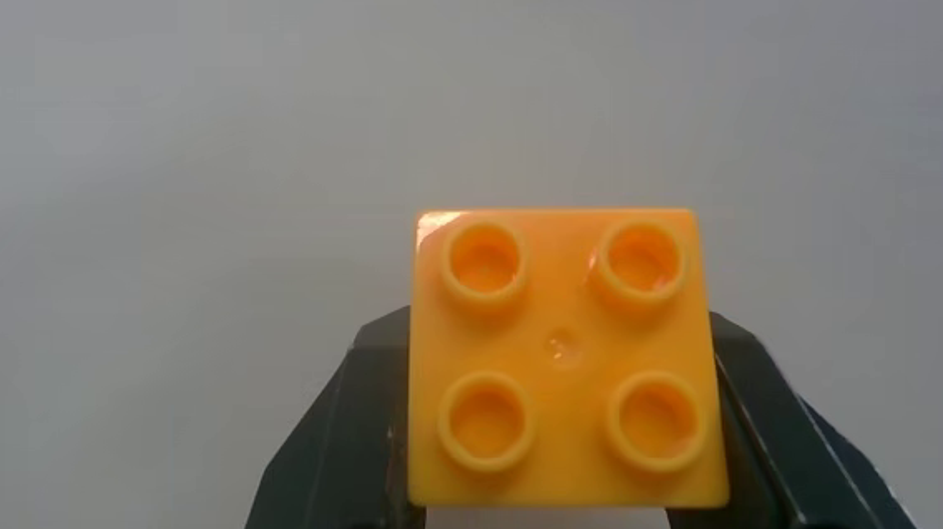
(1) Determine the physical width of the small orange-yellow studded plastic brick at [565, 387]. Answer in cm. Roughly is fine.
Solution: 3 centimeters
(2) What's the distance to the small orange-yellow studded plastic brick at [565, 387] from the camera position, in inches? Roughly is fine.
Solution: 3 inches
